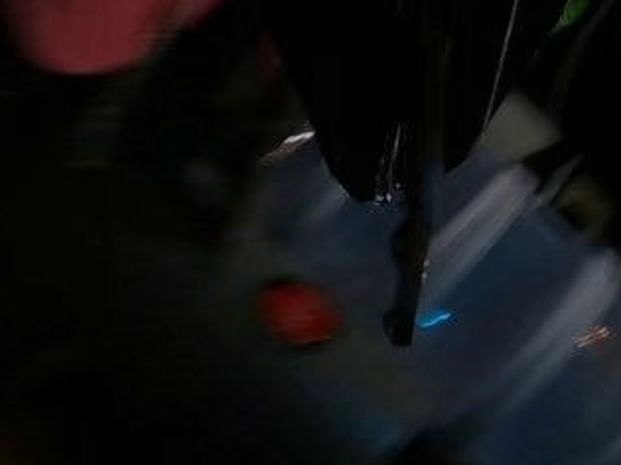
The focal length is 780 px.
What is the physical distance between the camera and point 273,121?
0.401 metres

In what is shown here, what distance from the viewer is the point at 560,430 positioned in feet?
1.880

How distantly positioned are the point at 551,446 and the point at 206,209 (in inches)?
13.20

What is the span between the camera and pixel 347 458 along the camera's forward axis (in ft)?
1.272

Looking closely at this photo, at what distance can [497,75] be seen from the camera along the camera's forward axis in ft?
0.276

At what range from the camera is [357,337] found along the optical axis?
42.7 centimetres

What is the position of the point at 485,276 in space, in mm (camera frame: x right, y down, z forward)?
(132, 35, 593)

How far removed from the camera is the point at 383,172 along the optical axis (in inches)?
3.71

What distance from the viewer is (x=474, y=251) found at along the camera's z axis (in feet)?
1.946

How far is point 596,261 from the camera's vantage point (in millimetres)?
596

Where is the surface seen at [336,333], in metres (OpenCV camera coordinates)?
(0.013, 0.055, 0.418)

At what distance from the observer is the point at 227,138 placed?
0.406 meters

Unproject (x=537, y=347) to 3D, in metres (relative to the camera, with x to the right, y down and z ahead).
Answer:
(0.164, 0.084, 0.565)
